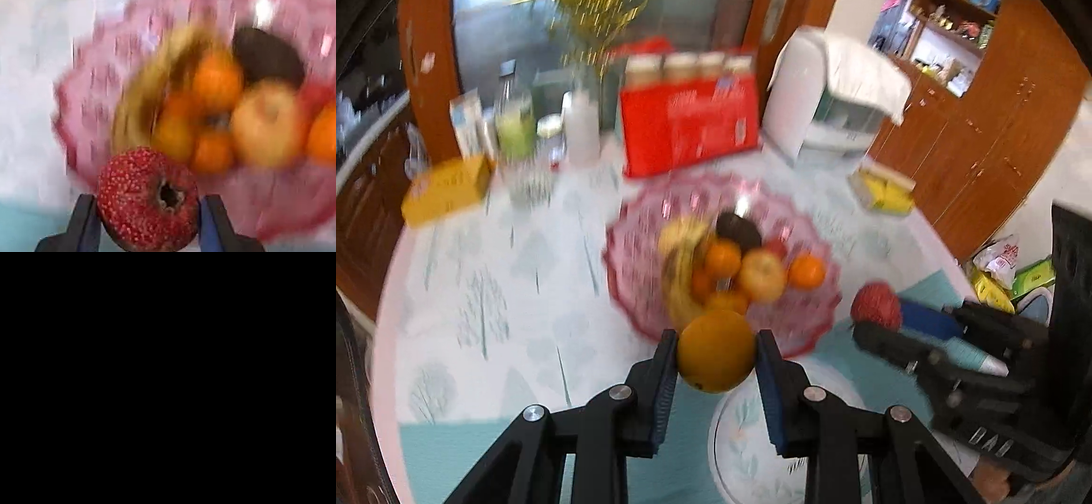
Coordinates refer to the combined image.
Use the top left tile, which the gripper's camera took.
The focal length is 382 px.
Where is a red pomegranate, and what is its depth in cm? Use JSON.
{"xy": [147, 200], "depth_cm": 11.0}
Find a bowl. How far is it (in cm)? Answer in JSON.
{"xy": [322, 212], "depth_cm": 20.1}
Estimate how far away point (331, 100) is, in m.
0.28
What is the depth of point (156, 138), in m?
0.27
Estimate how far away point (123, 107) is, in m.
0.29
